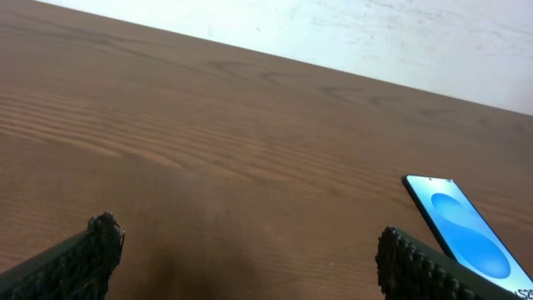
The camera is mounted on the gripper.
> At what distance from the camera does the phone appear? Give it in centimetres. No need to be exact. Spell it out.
Thirty centimetres.
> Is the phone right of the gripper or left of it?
Right.
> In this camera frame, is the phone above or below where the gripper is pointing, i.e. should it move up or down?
Down.
